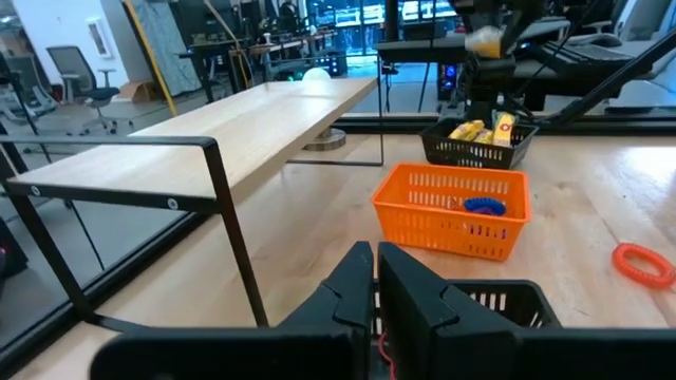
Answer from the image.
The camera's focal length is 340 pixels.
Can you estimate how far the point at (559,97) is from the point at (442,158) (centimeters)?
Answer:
54.7 cm.
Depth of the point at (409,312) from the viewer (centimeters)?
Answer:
7.3 cm.
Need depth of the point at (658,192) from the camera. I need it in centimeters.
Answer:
43.4 cm.
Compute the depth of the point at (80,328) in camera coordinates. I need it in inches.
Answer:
12.5 in.
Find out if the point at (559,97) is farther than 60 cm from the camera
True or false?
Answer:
True.
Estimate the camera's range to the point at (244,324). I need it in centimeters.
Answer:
30.4 cm.
